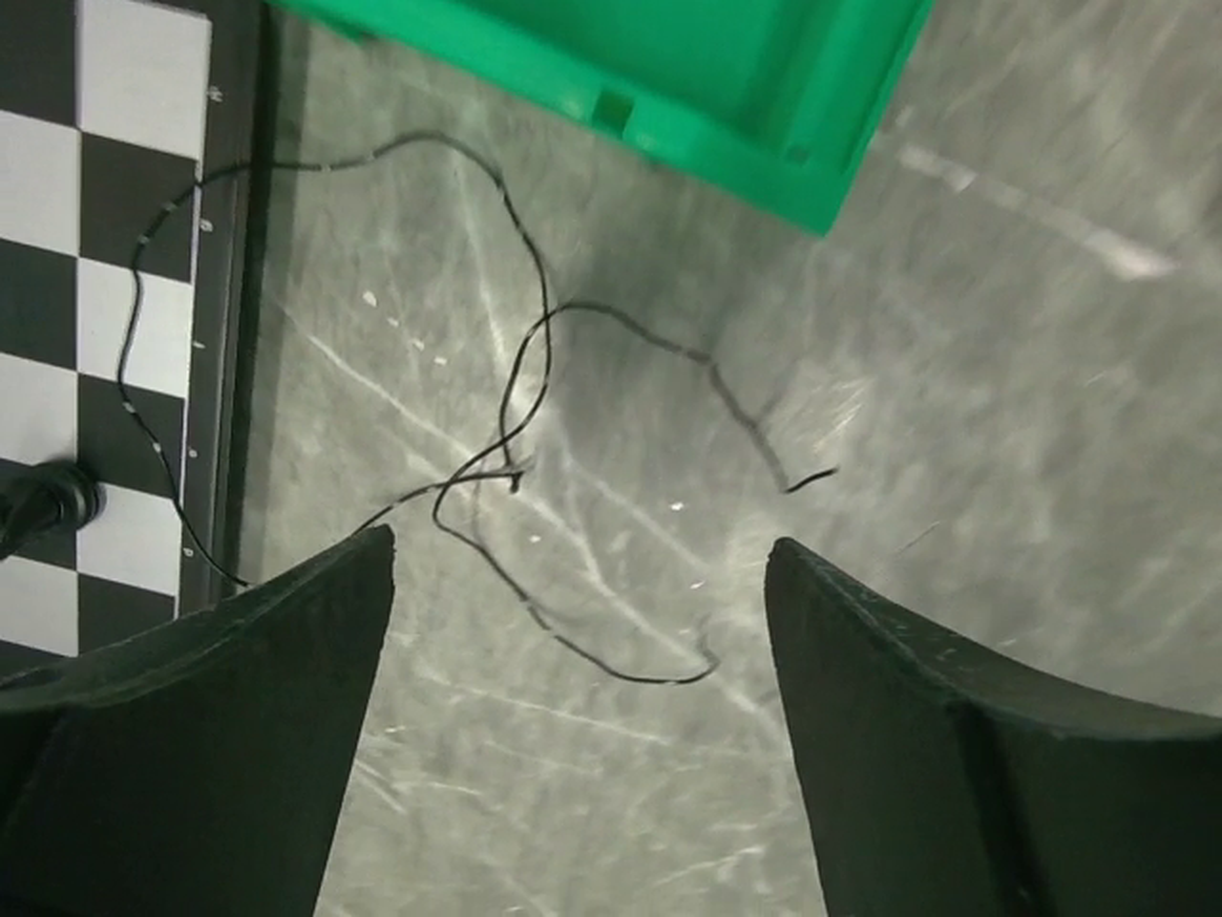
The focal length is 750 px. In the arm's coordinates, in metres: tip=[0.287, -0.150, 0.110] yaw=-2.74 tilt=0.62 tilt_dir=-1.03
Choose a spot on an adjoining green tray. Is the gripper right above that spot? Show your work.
Adjoining green tray: pixel (760, 96)
Where the gripper would land: (623, 438)
Gap right in the picture ~ 0.037 m
Gap up in the picture ~ 0.100 m
Picture right, in the arm's axes = (cos(yaw), sin(yaw)) = (cos(-2.74), sin(-2.74)) = (-0.920, -0.391)
Picture up, in the arm's axes = (-sin(yaw), cos(yaw)) = (0.391, -0.920)
Move = gap right * picture right + gap up * picture up = 0.037 * (-0.920, -0.391) + 0.100 * (0.391, -0.920) = (0.005, -0.106) m
Goal = tip + move = (0.287, -0.150) + (0.005, -0.106) = (0.292, -0.256) m
Length of the move = sqrt(0.005**2 + (-0.106)**2) = 0.106 m
Lined up (within 0.02 m)? 0.106 >= 0.02, so no
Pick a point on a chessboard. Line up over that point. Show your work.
Chessboard: pixel (125, 94)
Where the gripper would land: (623, 438)
Gap right in the picture ~ -0.138 m
Gap up in the picture ~ 0.100 m
Picture right, in the arm's axes = (cos(yaw), sin(yaw)) = (cos(-2.74), sin(-2.74)) = (-0.920, -0.391)
Picture up, in the arm's axes = (-sin(yaw), cos(yaw)) = (0.391, -0.920)
Move = gap right * picture right + gap up * picture up = -0.138 * (-0.920, -0.391) + 0.100 * (0.391, -0.920) = (0.166, -0.038) m
Goal = tip + move = (0.287, -0.150) + (0.166, -0.038) = (0.453, -0.188) m
Length of the move = sqrt(0.166**2 + (-0.038)**2) = 0.170 m
Lined up before the move (within 0.02 m)? 0.170 >= 0.02, so no
